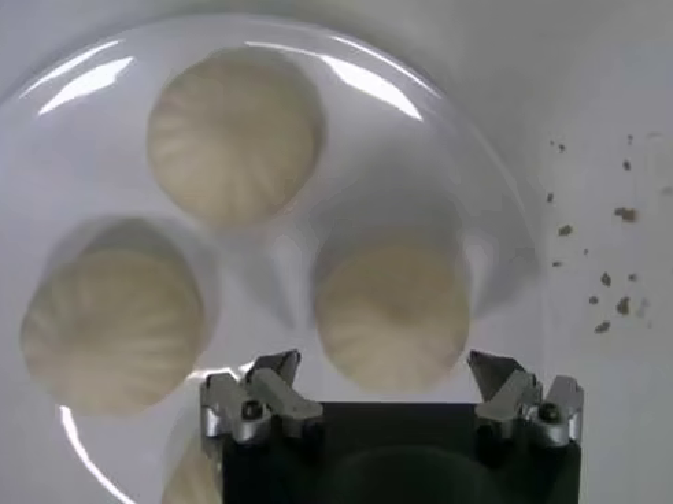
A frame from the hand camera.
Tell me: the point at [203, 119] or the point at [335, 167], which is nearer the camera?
Depth-wise, of the point at [203, 119] and the point at [335, 167], the nearer is the point at [203, 119].
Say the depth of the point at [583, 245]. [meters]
The point at [583, 245] lies at roughly 0.264 metres from the camera.
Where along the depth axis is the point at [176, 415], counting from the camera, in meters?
Relative to the camera, the point at [176, 415] sits at a depth of 0.250 metres.
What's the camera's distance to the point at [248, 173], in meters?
The camera is separated from the point at [248, 173] by 0.216 metres.
